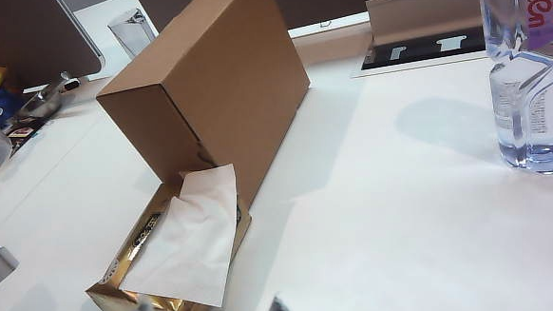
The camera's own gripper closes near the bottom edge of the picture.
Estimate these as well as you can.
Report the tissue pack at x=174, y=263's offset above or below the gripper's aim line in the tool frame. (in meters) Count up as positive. -0.201
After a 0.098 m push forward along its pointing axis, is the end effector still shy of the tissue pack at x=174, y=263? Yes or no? Yes.
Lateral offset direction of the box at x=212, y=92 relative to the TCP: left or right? left
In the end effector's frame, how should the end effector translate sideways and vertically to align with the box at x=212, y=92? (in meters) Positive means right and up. -0.039, -0.101
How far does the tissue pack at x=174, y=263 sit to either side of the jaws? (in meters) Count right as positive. -0.063
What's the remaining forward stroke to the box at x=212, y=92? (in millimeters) 318
